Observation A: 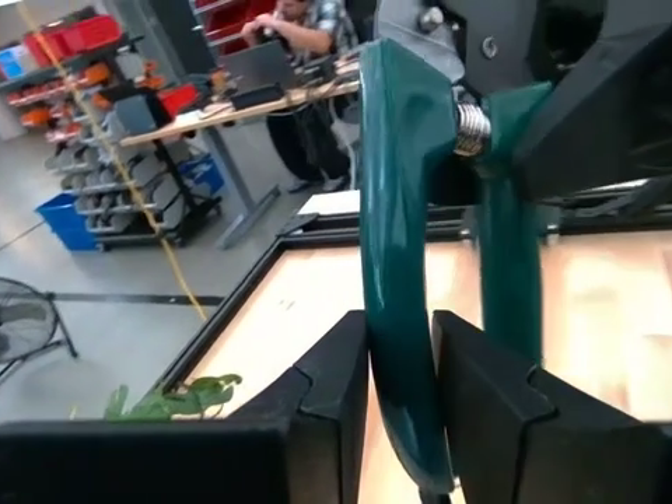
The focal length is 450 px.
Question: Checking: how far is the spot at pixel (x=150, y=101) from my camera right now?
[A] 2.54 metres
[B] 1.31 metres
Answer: [A] 2.54 metres

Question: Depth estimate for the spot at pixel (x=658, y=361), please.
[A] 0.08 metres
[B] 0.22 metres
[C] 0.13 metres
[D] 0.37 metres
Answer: [D] 0.37 metres

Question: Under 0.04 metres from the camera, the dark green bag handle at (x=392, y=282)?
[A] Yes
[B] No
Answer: [B] No

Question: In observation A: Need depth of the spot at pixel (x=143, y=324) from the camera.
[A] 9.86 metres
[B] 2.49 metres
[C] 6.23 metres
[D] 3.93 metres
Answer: [B] 2.49 metres

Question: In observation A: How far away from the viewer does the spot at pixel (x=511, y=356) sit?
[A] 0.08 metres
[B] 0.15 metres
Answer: [A] 0.08 metres

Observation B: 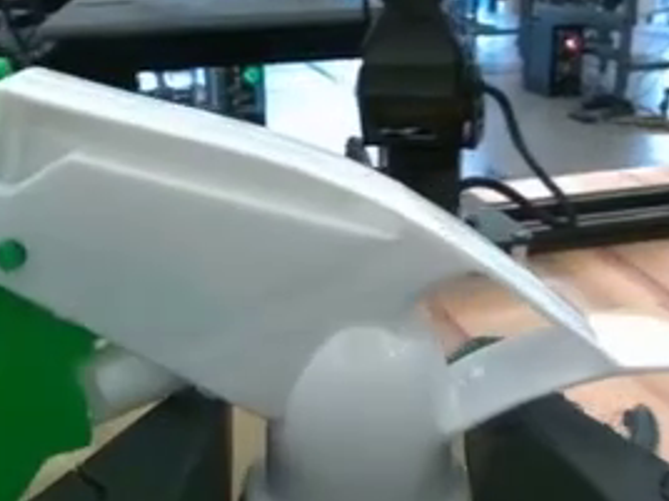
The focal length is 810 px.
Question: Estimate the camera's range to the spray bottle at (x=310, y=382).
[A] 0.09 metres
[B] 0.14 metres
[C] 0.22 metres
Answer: [A] 0.09 metres

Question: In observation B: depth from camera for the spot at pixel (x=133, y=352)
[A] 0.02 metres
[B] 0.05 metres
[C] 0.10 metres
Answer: [C] 0.10 metres

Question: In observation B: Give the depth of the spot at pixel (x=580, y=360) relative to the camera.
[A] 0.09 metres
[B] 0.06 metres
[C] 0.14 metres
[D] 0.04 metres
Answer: [A] 0.09 metres

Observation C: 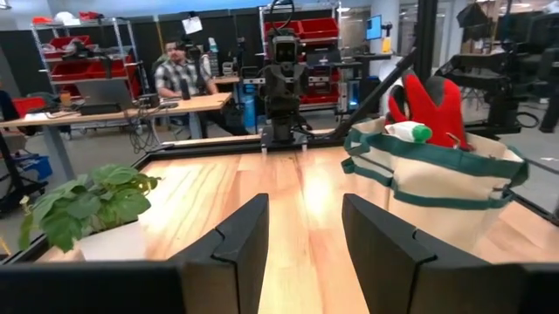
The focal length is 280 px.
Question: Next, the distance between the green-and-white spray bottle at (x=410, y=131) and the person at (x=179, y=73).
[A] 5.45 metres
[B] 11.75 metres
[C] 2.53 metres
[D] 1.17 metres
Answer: [C] 2.53 metres

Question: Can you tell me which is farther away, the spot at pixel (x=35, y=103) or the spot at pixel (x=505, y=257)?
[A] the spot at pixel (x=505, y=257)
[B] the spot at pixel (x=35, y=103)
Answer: [B] the spot at pixel (x=35, y=103)

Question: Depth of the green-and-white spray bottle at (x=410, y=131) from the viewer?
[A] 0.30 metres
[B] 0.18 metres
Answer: [A] 0.30 metres

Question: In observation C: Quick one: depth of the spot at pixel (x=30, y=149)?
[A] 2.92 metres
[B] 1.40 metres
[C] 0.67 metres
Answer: [A] 2.92 metres

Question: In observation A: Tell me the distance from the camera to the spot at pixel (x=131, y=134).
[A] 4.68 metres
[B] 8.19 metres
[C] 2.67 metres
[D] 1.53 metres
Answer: [C] 2.67 metres

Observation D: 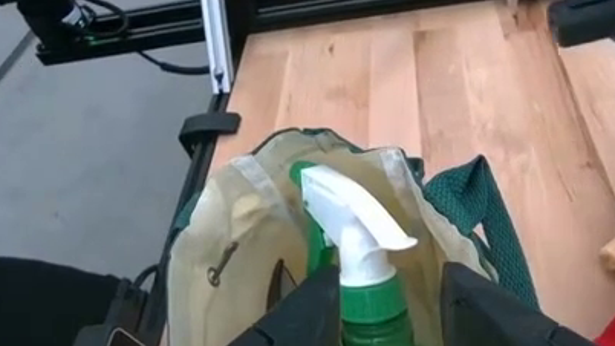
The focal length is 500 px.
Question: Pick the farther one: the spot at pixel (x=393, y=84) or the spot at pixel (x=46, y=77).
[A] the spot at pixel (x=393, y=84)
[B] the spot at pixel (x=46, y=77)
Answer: [B] the spot at pixel (x=46, y=77)

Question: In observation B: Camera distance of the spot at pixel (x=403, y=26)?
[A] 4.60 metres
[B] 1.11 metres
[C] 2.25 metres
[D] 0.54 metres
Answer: [D] 0.54 metres

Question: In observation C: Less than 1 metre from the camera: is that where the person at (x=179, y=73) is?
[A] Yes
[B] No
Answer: [B] No

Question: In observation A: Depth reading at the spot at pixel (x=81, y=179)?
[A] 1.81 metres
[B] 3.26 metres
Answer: [B] 3.26 metres

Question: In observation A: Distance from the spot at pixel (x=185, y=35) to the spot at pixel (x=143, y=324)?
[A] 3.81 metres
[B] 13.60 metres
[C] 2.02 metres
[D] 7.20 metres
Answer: [A] 3.81 metres

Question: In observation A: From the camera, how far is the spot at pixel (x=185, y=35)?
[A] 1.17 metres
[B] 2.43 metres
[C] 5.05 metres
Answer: [C] 5.05 metres

